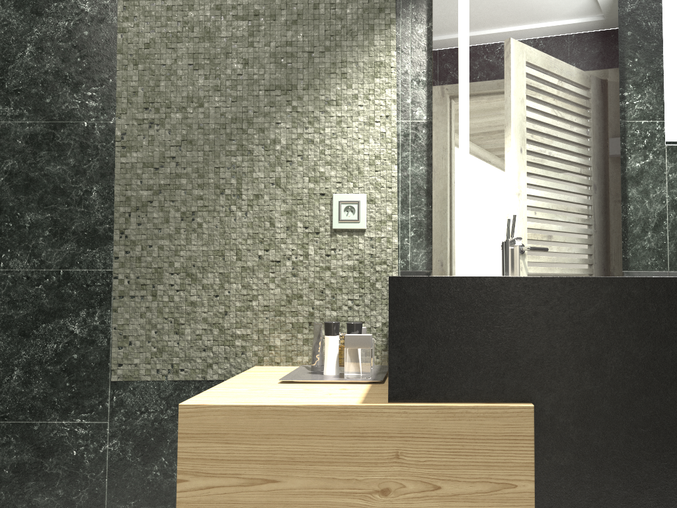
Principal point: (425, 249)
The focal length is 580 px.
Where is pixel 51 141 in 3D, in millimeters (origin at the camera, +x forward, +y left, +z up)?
(2141, 1383, 399)

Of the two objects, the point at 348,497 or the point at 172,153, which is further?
the point at 172,153

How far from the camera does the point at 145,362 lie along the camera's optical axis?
2093 millimetres

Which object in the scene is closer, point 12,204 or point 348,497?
point 348,497

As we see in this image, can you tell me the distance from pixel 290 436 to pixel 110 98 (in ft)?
4.92

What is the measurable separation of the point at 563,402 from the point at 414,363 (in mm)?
393

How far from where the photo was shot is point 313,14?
7.08ft

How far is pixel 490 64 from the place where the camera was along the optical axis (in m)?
2.10

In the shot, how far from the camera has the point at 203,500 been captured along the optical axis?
1.44m

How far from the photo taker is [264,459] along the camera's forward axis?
1444mm

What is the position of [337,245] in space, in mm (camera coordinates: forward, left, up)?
(2113, 321, 17)

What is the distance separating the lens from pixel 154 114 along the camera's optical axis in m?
2.14

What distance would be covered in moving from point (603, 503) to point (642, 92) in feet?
4.73

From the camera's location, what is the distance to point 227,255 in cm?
212

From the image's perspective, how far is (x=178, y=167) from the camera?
2133 mm

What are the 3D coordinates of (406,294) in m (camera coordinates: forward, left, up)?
(1.49, 0.05, -0.11)

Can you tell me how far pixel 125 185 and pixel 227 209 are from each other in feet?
1.28

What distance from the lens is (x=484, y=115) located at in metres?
2.09

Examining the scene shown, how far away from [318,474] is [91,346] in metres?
1.17

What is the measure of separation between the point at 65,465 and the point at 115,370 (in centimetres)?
38
